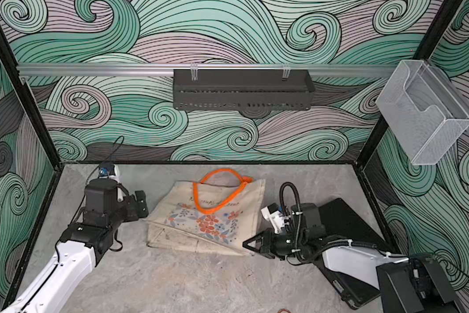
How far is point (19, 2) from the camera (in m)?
0.844
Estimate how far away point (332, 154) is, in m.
1.262
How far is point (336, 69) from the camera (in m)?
0.971
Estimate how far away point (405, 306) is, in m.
0.466
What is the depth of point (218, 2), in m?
0.842
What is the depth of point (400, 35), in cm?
90.3
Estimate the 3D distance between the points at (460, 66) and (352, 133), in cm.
39.5
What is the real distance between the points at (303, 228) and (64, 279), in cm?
52.6
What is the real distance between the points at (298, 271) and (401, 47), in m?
0.720
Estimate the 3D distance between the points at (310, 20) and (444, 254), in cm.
73.7
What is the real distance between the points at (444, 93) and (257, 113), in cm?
52.1
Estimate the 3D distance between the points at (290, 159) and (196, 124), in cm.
41.1
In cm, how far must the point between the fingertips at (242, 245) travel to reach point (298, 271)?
19.8
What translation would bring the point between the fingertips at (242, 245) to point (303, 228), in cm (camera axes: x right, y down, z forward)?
12.0, -6.7, -15.3
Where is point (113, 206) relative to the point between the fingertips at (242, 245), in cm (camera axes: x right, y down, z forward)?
-30.3, -12.2, -24.5
